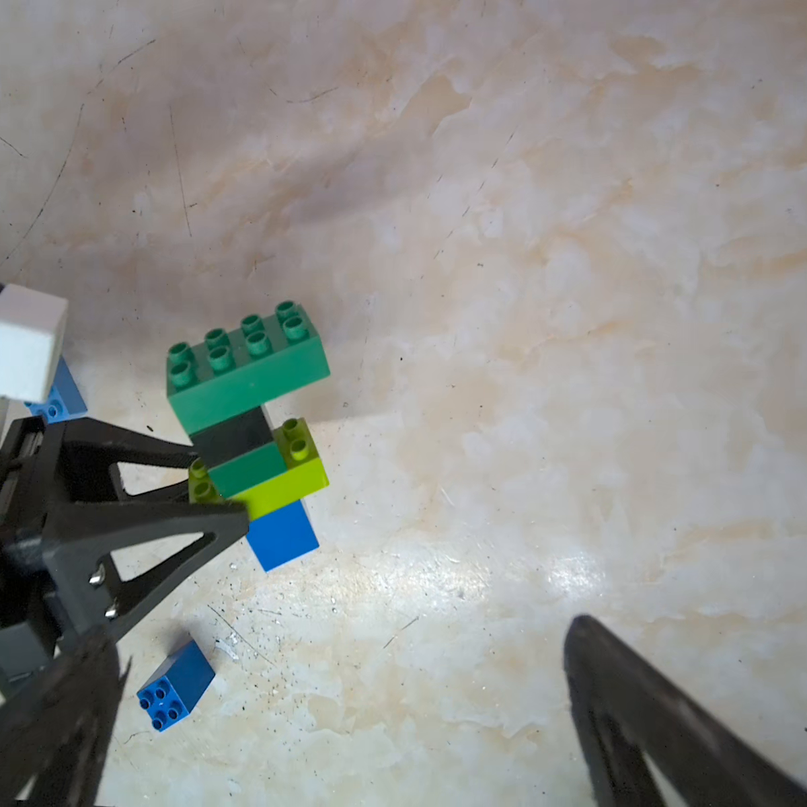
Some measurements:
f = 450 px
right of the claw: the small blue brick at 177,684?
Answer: no
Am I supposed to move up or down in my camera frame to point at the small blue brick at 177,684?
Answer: down
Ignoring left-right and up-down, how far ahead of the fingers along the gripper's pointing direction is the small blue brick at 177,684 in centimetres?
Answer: approximately 14.0 centimetres
